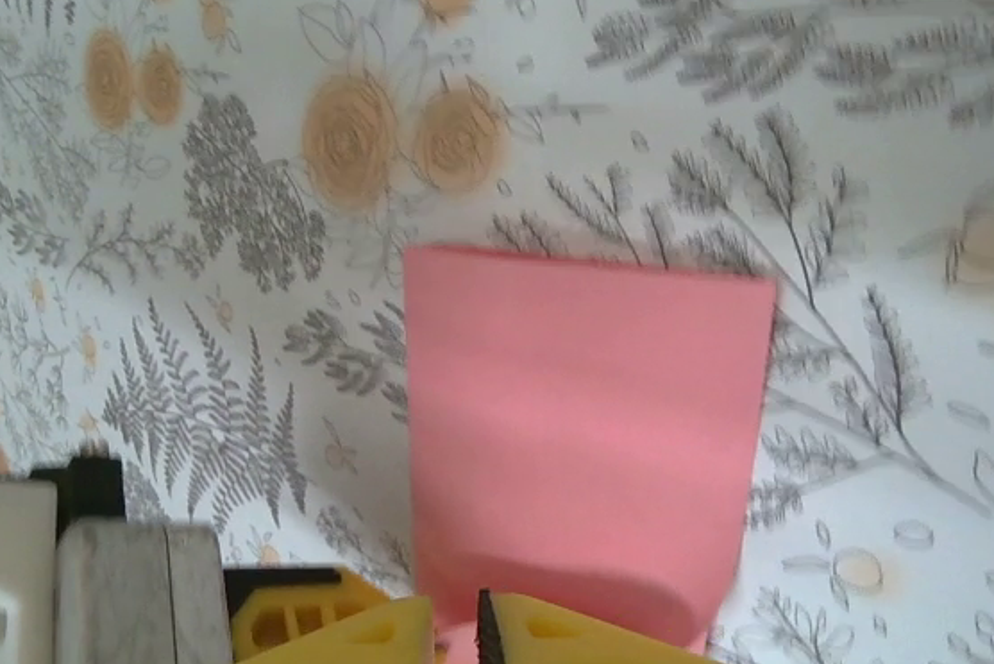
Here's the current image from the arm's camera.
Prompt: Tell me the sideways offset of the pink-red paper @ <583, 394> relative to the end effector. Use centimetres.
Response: right 3.3

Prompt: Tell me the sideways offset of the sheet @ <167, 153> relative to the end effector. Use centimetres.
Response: left 11.2

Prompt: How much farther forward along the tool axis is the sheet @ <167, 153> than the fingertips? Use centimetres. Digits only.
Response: 21.3

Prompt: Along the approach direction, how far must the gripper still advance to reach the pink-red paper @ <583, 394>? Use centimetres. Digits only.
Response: 8.7

